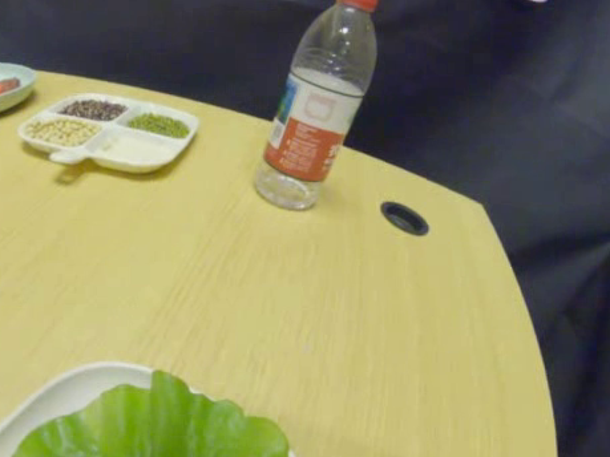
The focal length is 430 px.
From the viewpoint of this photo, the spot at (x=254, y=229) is 340 millimetres away.
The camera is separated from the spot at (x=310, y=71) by 317 millimetres.
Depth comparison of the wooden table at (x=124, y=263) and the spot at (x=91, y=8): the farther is the spot at (x=91, y=8).
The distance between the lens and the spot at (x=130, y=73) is 641 millimetres.
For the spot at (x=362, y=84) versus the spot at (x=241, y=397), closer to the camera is the spot at (x=241, y=397).
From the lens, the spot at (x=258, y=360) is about 229 millimetres away.
